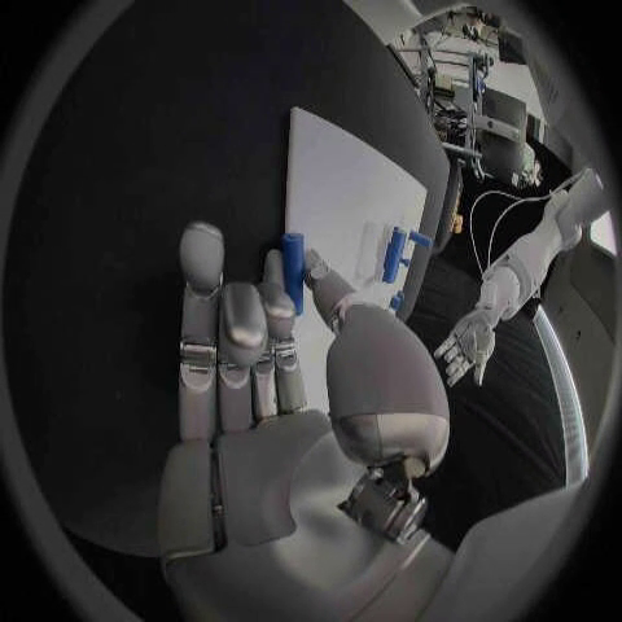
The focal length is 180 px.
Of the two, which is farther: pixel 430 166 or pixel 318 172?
pixel 430 166

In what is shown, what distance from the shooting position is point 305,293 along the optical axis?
6.18 inches

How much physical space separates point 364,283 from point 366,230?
0.207ft

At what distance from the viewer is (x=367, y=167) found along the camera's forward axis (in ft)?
0.487

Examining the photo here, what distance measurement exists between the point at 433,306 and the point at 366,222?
167.0 centimetres

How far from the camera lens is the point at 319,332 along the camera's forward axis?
7.81 inches

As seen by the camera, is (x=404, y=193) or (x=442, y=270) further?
(x=442, y=270)

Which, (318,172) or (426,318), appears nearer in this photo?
(318,172)

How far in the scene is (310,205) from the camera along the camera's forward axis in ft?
0.403

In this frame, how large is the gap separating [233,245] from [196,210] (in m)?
0.030

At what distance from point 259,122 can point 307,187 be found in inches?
1.97

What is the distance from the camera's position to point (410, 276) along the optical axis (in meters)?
0.459

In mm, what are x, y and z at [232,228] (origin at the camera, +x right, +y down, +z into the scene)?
(-45, -40, 95)

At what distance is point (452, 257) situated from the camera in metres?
2.209

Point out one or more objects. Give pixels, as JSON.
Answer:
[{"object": "small peg", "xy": [294, 271]}]

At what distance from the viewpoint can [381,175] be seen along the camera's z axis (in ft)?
0.556

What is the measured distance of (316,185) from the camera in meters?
0.119

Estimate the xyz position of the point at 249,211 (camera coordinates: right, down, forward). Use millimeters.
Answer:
(-35, -49, 98)
